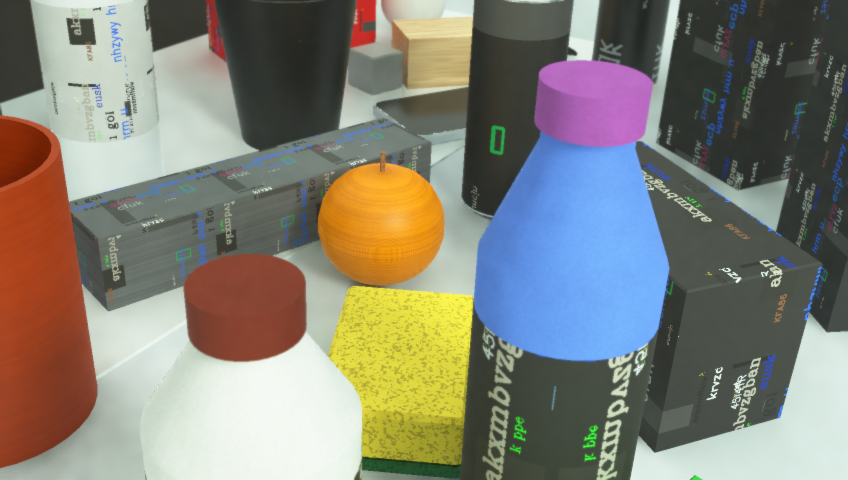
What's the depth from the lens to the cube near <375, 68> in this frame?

71.9 centimeters.

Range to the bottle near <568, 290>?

26.1 centimeters.

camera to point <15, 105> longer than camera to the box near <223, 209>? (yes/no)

Yes.

